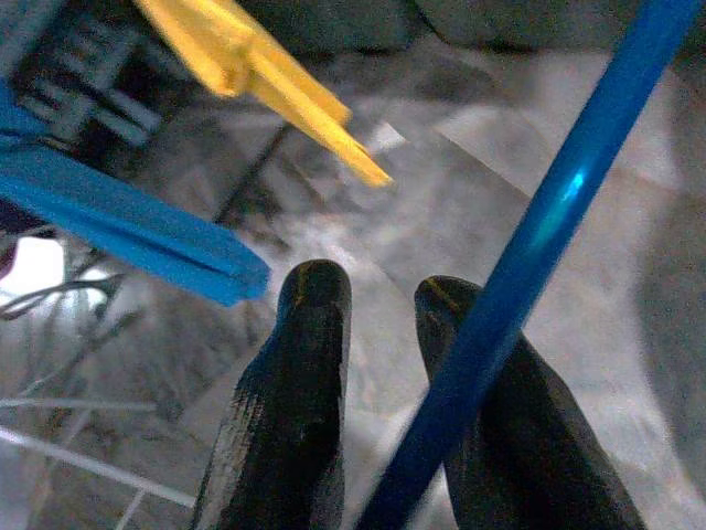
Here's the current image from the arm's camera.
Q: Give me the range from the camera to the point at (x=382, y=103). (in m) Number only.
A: 1.123
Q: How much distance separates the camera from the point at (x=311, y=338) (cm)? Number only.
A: 6.8
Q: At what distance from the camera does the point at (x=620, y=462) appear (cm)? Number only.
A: 59.6
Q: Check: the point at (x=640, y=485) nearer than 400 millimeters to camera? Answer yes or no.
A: no
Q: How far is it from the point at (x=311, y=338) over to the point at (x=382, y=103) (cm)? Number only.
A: 113.7
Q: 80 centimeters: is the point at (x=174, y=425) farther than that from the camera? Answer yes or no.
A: yes
